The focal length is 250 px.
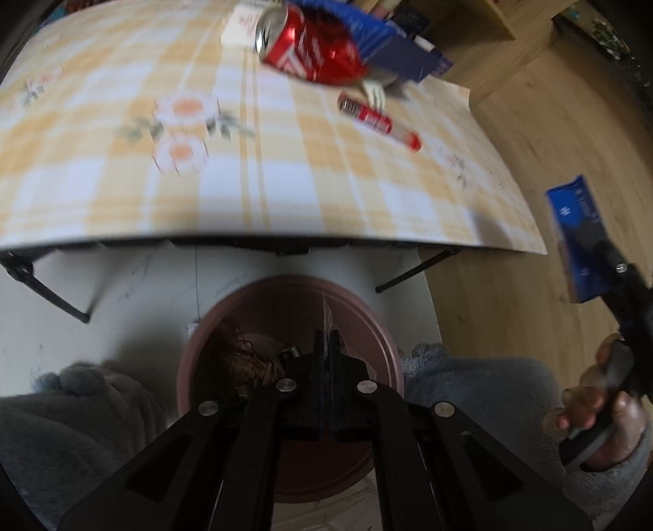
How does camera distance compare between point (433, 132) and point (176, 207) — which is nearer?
point (176, 207)

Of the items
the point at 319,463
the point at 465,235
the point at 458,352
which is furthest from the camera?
the point at 458,352

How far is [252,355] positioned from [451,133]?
19.93 inches

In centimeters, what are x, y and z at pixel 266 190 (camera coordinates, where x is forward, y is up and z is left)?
(10.8, 3.6, 2.6)

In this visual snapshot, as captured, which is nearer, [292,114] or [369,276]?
[292,114]

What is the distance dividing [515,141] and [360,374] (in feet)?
2.836

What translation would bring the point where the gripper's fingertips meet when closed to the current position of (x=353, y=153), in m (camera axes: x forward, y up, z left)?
(0.020, 0.111, -0.019)

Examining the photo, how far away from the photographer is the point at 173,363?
17.40 inches

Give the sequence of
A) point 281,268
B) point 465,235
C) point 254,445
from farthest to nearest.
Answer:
point 281,268 → point 465,235 → point 254,445

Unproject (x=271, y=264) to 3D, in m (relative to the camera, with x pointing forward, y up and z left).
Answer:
(0.642, 0.020, 0.139)

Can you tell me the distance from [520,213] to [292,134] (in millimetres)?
481

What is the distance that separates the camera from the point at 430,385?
359 mm

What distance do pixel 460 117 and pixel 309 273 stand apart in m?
0.568

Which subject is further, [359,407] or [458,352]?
[458,352]

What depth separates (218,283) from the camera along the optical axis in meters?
0.555

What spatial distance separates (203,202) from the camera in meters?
0.091

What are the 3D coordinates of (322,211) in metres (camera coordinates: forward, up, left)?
(0.119, 0.029, 0.001)

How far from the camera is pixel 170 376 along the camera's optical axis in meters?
0.428

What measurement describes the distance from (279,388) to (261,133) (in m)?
0.124

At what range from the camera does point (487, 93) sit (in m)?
0.560

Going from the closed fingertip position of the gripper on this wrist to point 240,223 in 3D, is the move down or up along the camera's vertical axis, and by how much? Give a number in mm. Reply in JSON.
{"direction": "up", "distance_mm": 54}

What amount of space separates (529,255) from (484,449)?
2.499 feet

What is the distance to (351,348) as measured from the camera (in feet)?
1.156

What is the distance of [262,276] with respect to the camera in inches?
24.33

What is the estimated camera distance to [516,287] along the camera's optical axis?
59.9 cm

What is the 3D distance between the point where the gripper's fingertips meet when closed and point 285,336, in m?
0.359

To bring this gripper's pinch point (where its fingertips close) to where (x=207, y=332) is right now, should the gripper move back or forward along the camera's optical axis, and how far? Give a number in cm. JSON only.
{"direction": "forward", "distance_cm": 8.5}
